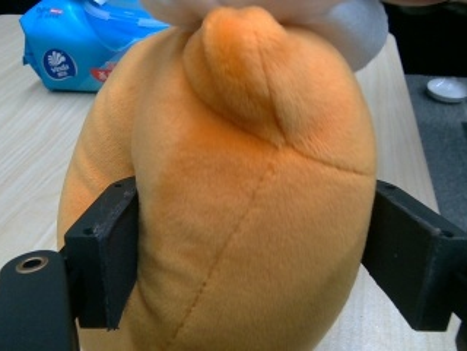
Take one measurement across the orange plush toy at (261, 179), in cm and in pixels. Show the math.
Real size ≈ 9.0 cm
Opposite edges: (66, 179), (374, 179)
Apparent size = 374 - 66 = 308 px
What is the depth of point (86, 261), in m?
0.065
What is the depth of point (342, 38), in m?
0.083
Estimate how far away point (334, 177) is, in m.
0.069
